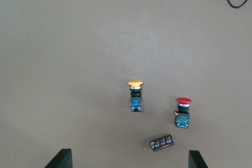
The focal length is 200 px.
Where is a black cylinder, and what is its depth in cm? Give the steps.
Position in the image: (162, 142)
Opposite edges: (151, 146), (172, 138)
Size in the image = √((172 − 151)² + (146 − 138)²) = 22 px
Real size ≈ 6.1 cm
Depth = focal length × real size / size in the image = 200 × 6.1 / 22 = 55.5 cm
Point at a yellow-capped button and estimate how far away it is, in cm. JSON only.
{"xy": [136, 96], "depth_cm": 52.6}
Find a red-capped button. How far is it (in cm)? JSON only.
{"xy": [182, 112], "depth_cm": 53.6}
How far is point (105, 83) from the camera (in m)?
0.555
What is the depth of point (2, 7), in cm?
54.7
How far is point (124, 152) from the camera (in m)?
0.565
